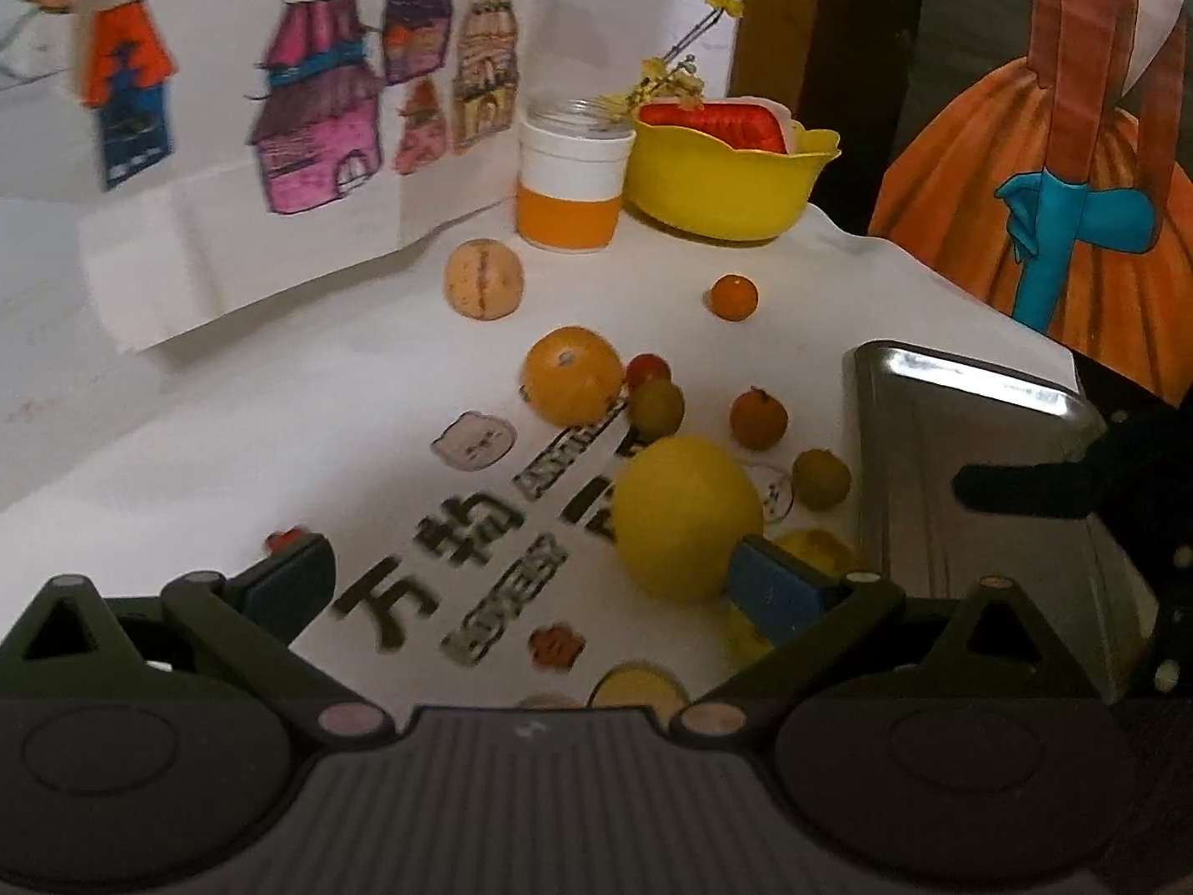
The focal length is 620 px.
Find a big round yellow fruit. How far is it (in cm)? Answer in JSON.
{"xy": [682, 505], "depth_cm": 20.0}
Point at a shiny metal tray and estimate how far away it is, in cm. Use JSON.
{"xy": [932, 411], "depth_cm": 32.5}
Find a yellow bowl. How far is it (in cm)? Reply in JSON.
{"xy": [701, 186], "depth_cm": 44.2}
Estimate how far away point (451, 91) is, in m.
0.343
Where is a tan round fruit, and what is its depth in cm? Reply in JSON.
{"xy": [483, 272], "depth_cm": 34.9}
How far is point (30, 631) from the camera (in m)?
0.063
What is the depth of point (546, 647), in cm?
20.1
